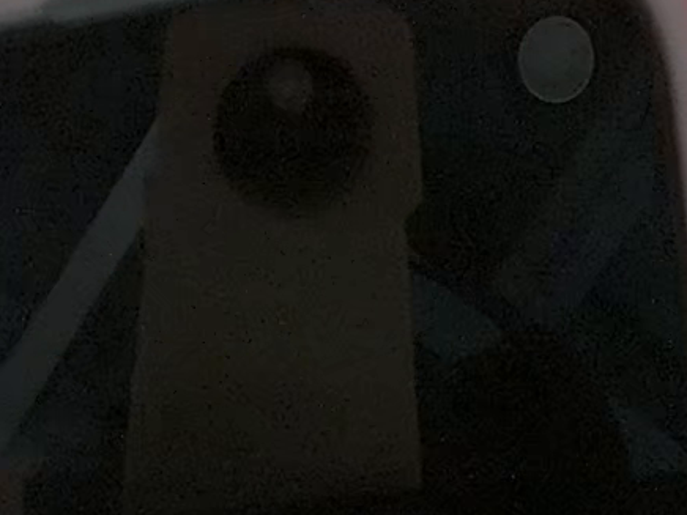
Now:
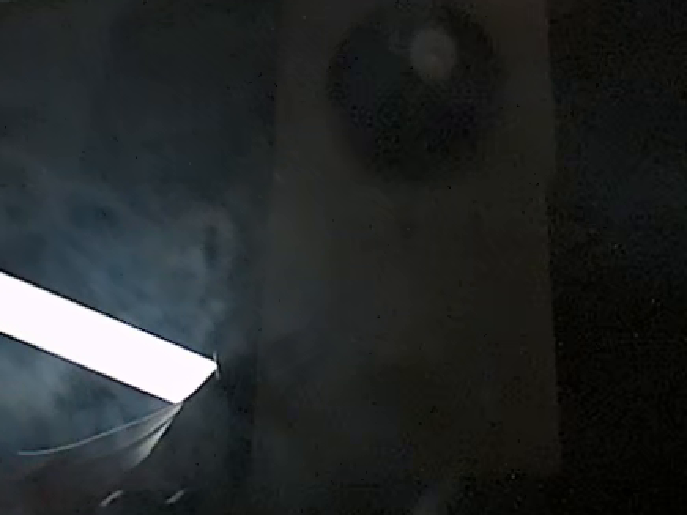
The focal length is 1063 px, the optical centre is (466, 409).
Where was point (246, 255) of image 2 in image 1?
moved
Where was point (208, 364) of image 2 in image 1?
moved
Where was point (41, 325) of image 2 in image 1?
moved
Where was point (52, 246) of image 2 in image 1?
moved
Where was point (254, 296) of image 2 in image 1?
moved
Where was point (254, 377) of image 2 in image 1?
moved
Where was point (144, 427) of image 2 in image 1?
moved
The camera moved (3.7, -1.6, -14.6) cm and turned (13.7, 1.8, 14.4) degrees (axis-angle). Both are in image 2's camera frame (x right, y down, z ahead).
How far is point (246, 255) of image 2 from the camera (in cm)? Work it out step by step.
Match in image 1: it moved, so can't triangulate
Estimated depth ≈ 6.8 cm
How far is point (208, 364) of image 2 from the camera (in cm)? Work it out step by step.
Match in image 1: it moved, so can't triangulate
Estimated depth ≈ 7.0 cm
